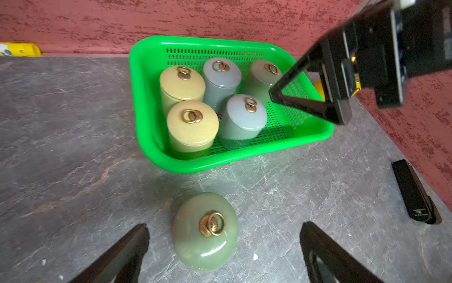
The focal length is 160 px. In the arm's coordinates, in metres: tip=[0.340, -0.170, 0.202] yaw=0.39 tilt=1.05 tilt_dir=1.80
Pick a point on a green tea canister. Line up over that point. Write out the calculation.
Green tea canister: pixel (205, 231)
Going straight down, the gripper lands at: (200, 237)
Error right in the picture ≈ 0.004 m
Error up in the picture ≈ 0.006 m
Picture right, in the arm's axes = (cos(yaw), sin(yaw)) = (cos(0.39), sin(0.39)) = (0.925, 0.380)
Picture up, in the arm's axes = (-sin(yaw), cos(yaw)) = (-0.380, 0.925)
Move = error right × picture right + error up × picture up = 0.004 × (0.925, 0.380) + 0.006 × (-0.380, 0.925) = (0.001, 0.007) m
New position = tip + move = (0.340, -0.170) + (0.001, 0.007) = (0.341, -0.163) m
Distance to move = √(0.001² + 0.007²) = 0.007 m
Lined up before moving (within 0.02 m)? 0.007 < 0.02, so yes
